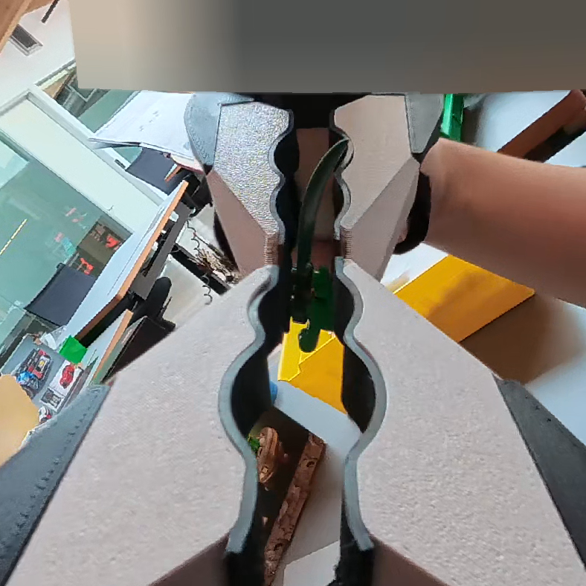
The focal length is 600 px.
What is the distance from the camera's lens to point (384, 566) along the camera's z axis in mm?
67

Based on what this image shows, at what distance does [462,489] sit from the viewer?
75mm

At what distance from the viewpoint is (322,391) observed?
69.4 cm

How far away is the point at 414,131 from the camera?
197 millimetres

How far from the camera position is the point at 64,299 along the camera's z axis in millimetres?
3837

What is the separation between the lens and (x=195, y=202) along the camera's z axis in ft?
16.370

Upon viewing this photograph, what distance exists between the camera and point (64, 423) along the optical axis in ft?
0.291

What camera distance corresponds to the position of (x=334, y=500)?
634 mm

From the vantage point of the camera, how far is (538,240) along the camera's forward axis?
0.296 metres
